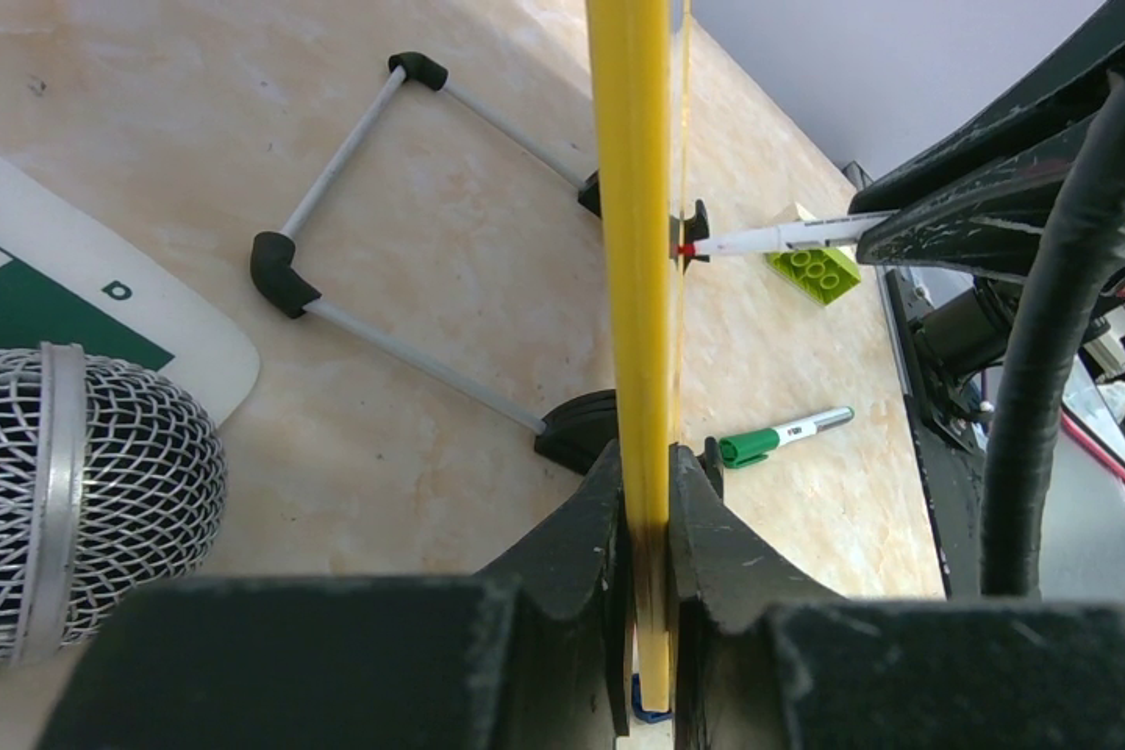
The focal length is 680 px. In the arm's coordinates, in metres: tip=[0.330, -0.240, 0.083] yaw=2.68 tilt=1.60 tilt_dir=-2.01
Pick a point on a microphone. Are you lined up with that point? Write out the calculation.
Microphone: at (99, 464)
Going straight down, the gripper lands at: (488, 578)
Error right in the picture ~ -0.089 m
Error up in the picture ~ -0.030 m, ignoring height (the point only appears above the landing spot because of the viewpoint)
Picture right, in the arm's axes = (cos(yaw), sin(yaw)) = (cos(2.68), sin(2.68)) = (-0.895, 0.445)
Picture up, in the arm's axes = (-sin(yaw), cos(yaw)) = (-0.445, -0.895)
Move = error right * picture right + error up * picture up = -0.089 * (-0.895, 0.445) + (-0.030) * (-0.445, -0.895) = (0.093, -0.013) m
Target = tip + move = (0.330, -0.240) + (0.093, -0.013) = (0.423, -0.253) m
Distance to move = sqrt(0.093**2 + (-0.013)**2) = 0.094 m
Lined up (within 0.02 m)? 0.094 >= 0.02, so no
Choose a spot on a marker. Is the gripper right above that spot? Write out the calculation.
Marker: at (749, 446)
Going straight down, the gripper lands at: (488, 578)
Error right in the picture ~ 0.112 m
Error up in the picture ~ 0.095 m
Picture right, in the arm's axes = (cos(yaw), sin(yaw)) = (cos(2.68), sin(2.68)) = (-0.895, 0.445)
Picture up, in the arm's axes = (-sin(yaw), cos(yaw)) = (-0.445, -0.895)
Move = error right * picture right + error up * picture up = 0.112 * (-0.895, 0.445) + 0.095 * (-0.445, -0.895) = (-0.143, -0.035) m
Target = tip + move = (0.330, -0.240) + (-0.143, -0.035) = (0.187, -0.275) m
Distance to move = sqrt((-0.143)**2 + (-0.035)**2) = 0.147 m
Lined up (within 0.02 m)? 0.147 >= 0.02, so no
